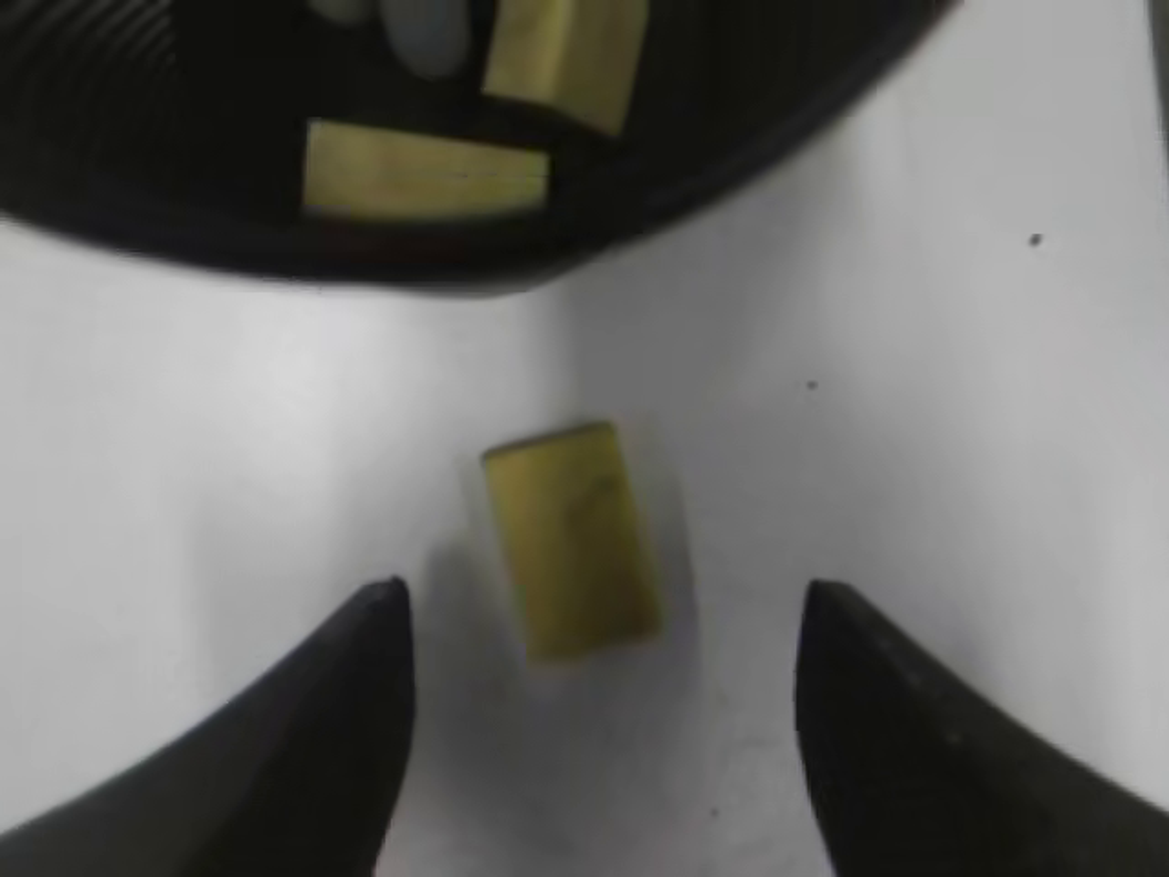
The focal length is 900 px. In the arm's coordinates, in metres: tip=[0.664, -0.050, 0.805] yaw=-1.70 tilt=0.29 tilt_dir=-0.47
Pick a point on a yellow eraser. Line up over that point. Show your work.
Yellow eraser: at (561, 497)
Spot straight below the gripper: (587, 593)
Offset right in the image ≈ -0.005 m
Offset up in the image ≈ 0.014 m
Image right, in the arm's axes = (cos(yaw), sin(yaw)) = (cos(-1.70), sin(-1.70)) = (-0.129, -0.992)
Image up, in the arm's axes = (-sin(yaw), cos(yaw)) = (0.992, -0.129)
Move = offset right × image right + offset up × image up = -0.005 × (-0.129, -0.992) + 0.014 × (0.992, -0.129) = (0.015, 0.003) m
Target = tip + move = (0.664, -0.050) + (0.015, 0.003) = (0.679, -0.047) m
Length of the move = √(0.015² + 0.003²) = 0.015 m
Lined up already (within 0.02 m)? 0.015 < 0.02, so yes
